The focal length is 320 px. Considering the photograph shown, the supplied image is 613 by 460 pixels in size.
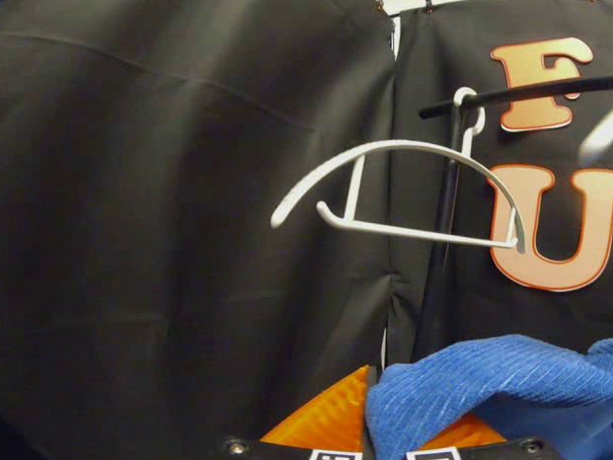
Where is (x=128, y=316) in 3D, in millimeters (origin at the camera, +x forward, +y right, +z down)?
(356, -242, 127)

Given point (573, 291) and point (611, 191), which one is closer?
point (611, 191)

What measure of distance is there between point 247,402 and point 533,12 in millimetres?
1268

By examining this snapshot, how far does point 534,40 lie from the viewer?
508 mm

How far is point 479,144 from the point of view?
616 millimetres

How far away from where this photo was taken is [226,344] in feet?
1.560

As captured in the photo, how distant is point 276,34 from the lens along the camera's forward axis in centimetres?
49.8

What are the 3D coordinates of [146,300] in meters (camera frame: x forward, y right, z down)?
(0.379, -0.221, 0.106)

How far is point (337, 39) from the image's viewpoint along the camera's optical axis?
0.628 m

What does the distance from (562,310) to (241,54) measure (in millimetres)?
813

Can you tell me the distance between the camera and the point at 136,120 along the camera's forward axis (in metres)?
0.348

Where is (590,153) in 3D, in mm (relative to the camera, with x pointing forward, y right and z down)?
(418, 551, -173)

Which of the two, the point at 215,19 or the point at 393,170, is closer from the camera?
the point at 215,19

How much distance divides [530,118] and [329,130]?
45.3cm

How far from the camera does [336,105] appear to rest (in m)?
0.654

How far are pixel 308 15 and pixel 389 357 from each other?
97.9 cm

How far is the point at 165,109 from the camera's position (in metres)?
0.377

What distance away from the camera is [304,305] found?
610mm

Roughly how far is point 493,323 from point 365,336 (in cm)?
32.2

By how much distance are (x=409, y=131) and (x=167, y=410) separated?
2.937 ft

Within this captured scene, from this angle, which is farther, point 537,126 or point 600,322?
point 537,126
